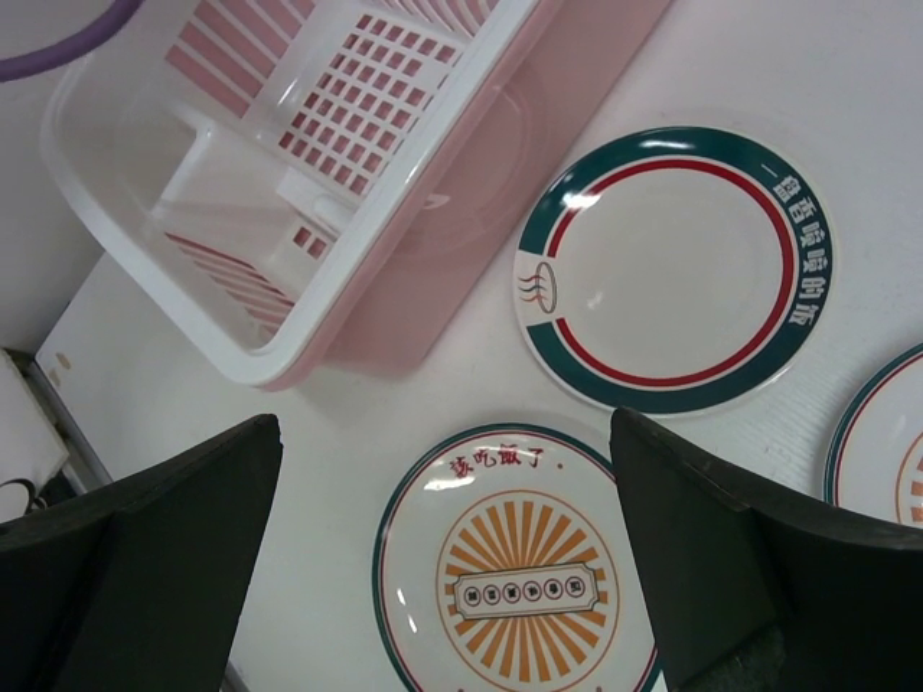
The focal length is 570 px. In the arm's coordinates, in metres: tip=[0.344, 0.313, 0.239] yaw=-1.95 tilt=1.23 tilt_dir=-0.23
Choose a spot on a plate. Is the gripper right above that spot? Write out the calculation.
Plate: at (674, 270)
Spot straight below the gripper: (594, 486)
Error right in the picture ≈ 0.058 m
Error up in the picture ≈ 0.124 m
Picture right, in the arm's axes = (cos(yaw), sin(yaw)) = (cos(-1.95), sin(-1.95)) = (-0.370, -0.929)
Picture up, in the arm's axes = (-sin(yaw), cos(yaw)) = (0.929, -0.370)
Move = error right × picture right + error up × picture up = 0.058 × (-0.370, -0.929) + 0.124 × (0.929, -0.370) = (0.094, -0.100) m
Goal = tip + move = (0.344, 0.313) + (0.094, -0.100) = (0.438, 0.213) m
Distance to move = √(0.094² + (-0.100)²) = 0.137 m
Lined up (within 0.02 m)? 0.137 ≥ 0.02, so no
